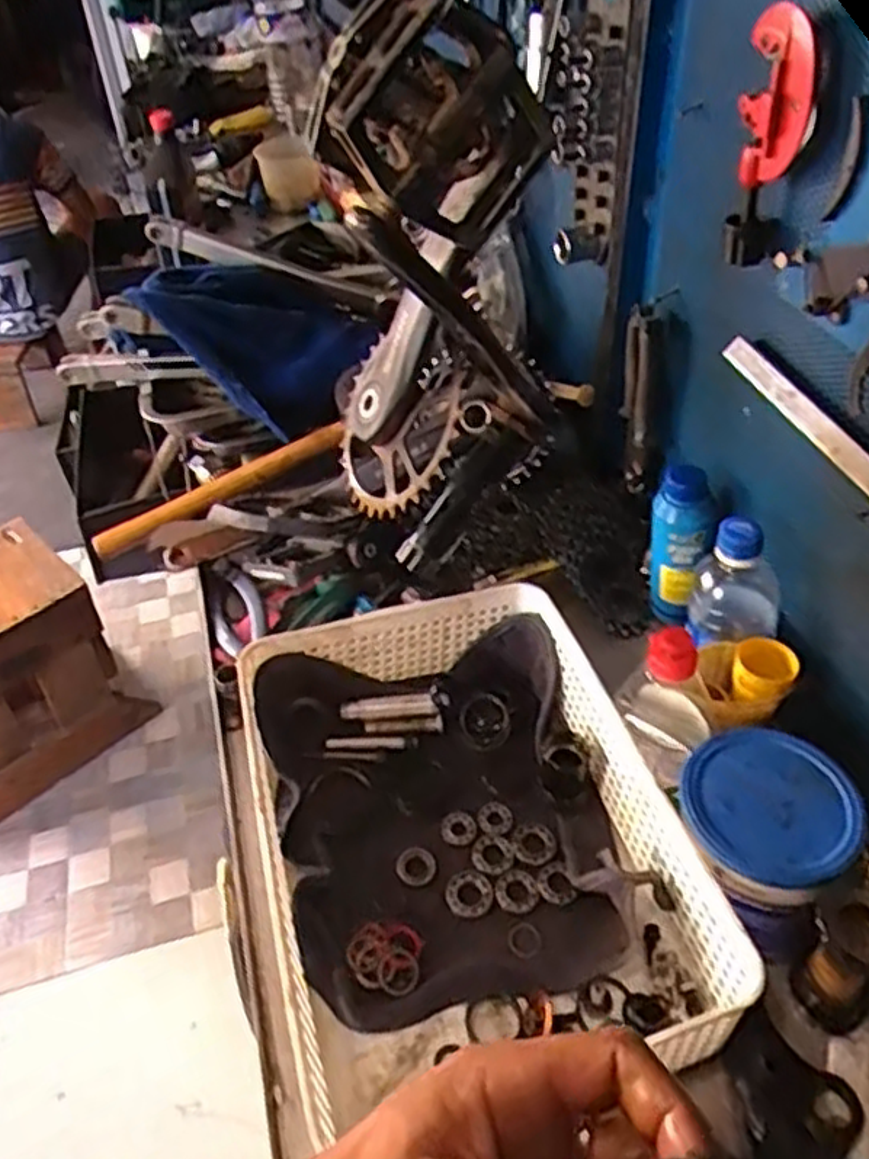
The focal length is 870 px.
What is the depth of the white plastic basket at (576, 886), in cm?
57.4
